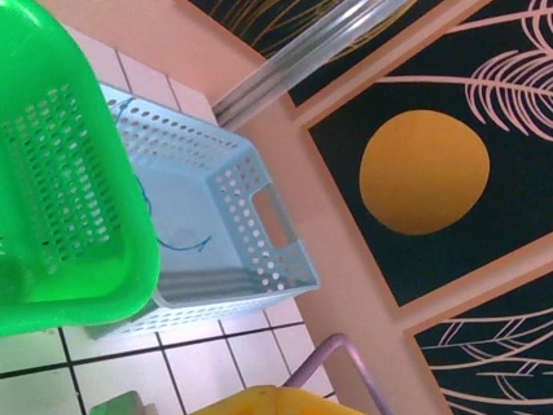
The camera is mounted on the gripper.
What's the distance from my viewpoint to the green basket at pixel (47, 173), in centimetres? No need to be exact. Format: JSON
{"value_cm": 38}
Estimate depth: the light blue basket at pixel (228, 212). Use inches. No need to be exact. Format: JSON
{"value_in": 26}
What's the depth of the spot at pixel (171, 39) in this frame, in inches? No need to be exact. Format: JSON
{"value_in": 27}
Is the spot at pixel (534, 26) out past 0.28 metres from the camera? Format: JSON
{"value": true}
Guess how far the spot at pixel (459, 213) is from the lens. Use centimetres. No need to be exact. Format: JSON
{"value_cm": 70}
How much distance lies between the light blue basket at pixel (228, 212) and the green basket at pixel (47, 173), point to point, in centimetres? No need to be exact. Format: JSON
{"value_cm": 30}
